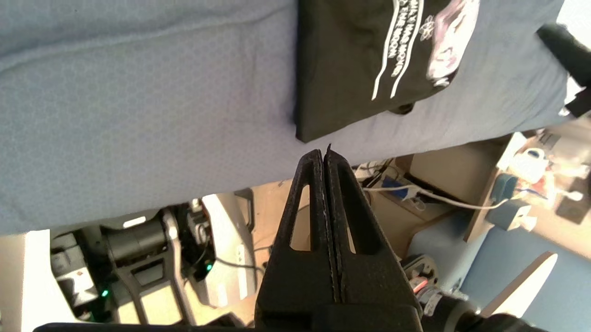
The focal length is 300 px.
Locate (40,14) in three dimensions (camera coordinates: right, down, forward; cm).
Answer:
(-16.8, -10.4, 19.8)

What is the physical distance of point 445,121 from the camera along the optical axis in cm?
55.8

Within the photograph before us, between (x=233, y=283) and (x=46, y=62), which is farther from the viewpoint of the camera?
(x=233, y=283)

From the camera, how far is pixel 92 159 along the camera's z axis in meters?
0.247

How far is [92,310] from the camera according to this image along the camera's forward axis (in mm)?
685

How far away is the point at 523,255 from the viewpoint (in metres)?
1.340

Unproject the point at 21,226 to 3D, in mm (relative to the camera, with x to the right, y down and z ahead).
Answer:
(-228, 46, 249)

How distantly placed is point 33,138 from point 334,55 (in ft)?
0.864

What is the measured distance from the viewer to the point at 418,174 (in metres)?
1.416

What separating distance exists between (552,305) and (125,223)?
1652mm

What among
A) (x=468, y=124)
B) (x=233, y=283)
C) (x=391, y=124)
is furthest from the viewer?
(x=233, y=283)

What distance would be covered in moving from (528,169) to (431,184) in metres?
0.371

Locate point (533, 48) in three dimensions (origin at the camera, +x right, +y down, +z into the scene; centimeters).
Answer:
(48.7, -25.0, 60.4)

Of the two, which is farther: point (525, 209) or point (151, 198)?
point (525, 209)

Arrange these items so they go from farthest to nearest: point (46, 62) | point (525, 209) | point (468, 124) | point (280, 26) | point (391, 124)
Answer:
point (525, 209) > point (468, 124) > point (391, 124) > point (280, 26) > point (46, 62)

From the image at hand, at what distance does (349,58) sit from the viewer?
0.314 metres

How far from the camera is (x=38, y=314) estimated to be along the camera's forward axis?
0.575 meters

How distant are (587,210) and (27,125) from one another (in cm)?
164.7

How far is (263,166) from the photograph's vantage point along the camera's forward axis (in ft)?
1.184

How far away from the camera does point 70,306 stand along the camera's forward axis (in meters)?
0.640

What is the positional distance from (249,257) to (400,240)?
32.20 inches

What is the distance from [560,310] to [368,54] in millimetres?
1562
